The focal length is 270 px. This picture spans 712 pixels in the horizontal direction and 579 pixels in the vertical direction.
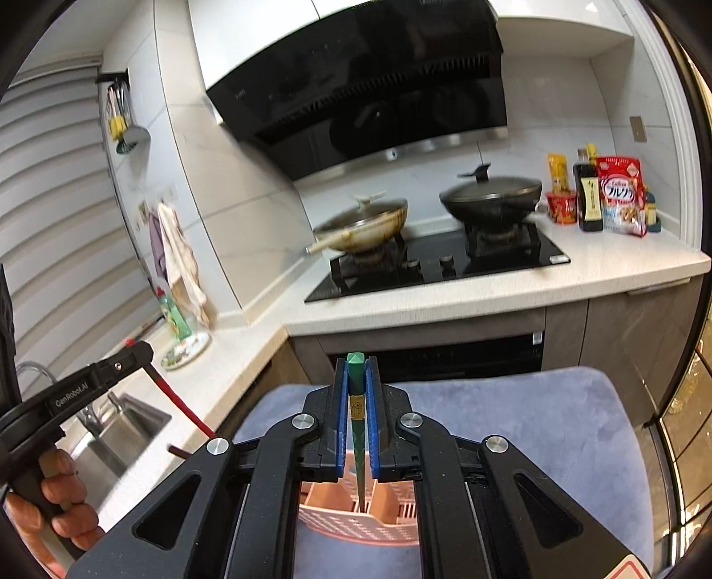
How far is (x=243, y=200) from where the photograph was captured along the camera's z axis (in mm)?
843

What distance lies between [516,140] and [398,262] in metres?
0.69

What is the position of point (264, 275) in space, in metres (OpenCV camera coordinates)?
(-0.321, -0.082, 0.912)

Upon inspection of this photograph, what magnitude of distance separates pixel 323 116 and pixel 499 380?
0.93 m

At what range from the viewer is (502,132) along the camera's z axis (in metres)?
0.76

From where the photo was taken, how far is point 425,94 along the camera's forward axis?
0.70m

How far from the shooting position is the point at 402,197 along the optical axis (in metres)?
1.06

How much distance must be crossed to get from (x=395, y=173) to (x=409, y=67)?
0.48m

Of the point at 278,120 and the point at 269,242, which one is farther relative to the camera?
the point at 269,242

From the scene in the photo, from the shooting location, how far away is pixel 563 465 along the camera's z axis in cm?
23.4

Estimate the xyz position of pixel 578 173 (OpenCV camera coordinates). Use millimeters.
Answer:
(678, -385, 574)

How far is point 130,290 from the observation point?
0.81 meters

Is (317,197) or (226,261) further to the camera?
(317,197)

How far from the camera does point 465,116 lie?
2.426ft

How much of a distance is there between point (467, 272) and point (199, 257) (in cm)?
77.4

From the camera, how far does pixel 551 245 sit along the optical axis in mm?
624

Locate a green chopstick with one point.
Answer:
[357, 427]

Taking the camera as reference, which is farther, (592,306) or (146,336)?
(146,336)
